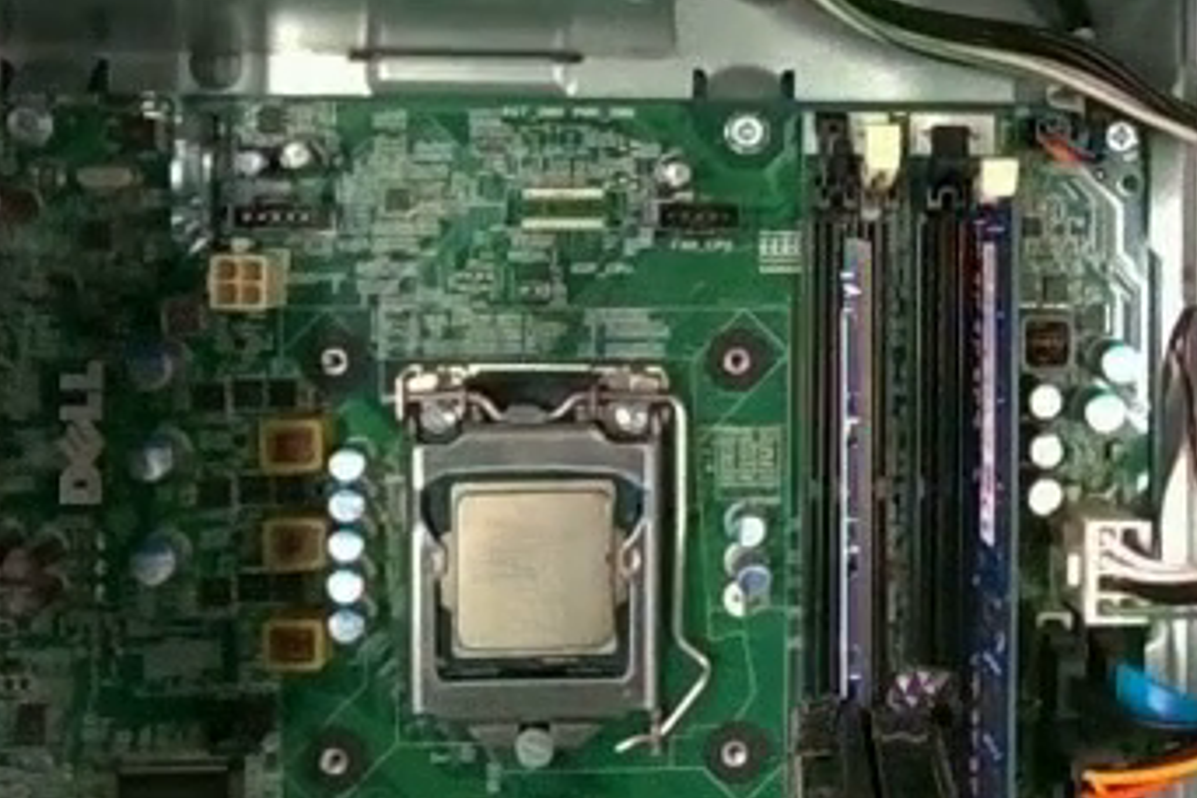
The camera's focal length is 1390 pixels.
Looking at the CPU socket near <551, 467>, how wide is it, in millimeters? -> Around 45 mm.
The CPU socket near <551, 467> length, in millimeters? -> Around 65 mm.
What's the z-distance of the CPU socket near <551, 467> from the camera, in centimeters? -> Around 25.6 cm.
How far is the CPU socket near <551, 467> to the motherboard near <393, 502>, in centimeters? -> Around 3.0 cm.
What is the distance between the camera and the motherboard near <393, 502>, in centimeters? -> Around 25.7 cm.
